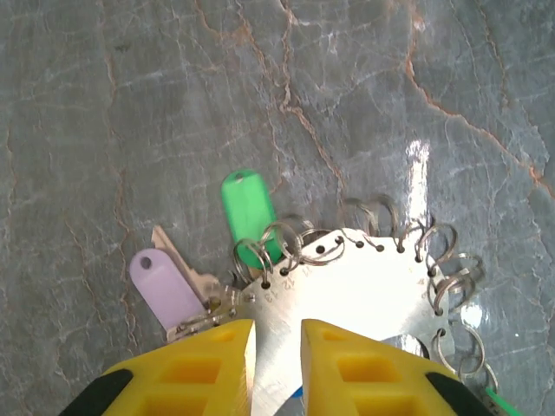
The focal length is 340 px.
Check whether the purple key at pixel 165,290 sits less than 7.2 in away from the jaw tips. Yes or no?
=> Yes
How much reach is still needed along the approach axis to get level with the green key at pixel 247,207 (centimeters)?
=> 7.6 cm
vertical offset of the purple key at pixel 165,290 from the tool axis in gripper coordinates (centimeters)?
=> Down: 3.2 cm
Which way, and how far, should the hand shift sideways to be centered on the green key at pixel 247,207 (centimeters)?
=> Left: 1.5 cm
